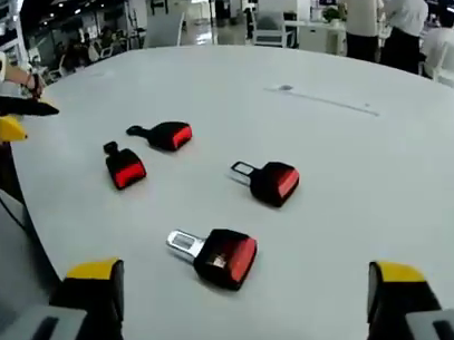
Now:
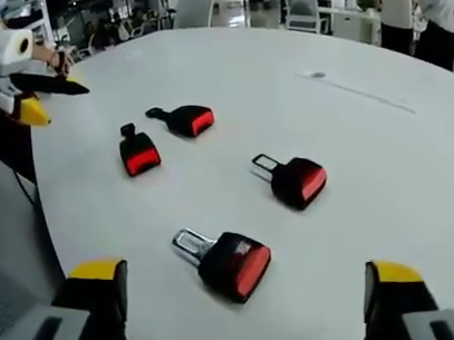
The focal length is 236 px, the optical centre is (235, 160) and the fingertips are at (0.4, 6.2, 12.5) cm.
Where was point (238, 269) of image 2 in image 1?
[229, 259]
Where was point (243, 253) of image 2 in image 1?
[233, 245]
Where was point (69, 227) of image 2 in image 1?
[62, 240]
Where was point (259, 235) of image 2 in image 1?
[244, 229]
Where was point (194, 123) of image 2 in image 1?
[174, 137]
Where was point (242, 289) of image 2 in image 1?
[235, 276]
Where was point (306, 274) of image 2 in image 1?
[290, 262]
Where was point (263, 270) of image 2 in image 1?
[252, 259]
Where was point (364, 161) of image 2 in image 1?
[333, 162]
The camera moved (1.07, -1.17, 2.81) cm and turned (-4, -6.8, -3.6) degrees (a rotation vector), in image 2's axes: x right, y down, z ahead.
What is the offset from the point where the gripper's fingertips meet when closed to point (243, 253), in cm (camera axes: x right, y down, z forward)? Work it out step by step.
Same point in image 1: (233, 245)
Lens distortion: too large to triangulate
Depth: about 17.3 cm
Right of the camera: about 0.6 cm
Down from the camera: about 7.2 cm
Offset = (right, down, depth) - fingertips = (0.6, 7.2, 17.3) - (0.4, 6.2, 12.5) = (0.2, 1.0, 4.8) cm
Is that point where the fingertips would close? no
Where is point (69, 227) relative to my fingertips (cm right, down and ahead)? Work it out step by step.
Same point in image 1: (62, 240)
Lens distortion: too large to triangulate
Depth: about 23.4 cm
Right of the camera: about -20.8 cm
Down from the camera: about 8.5 cm
Offset = (right, down, depth) - fingertips = (-20.8, 8.5, 23.4) - (0.4, 6.2, 12.5) = (-21.2, 2.3, 10.9) cm
Is that point where the fingertips would close? no
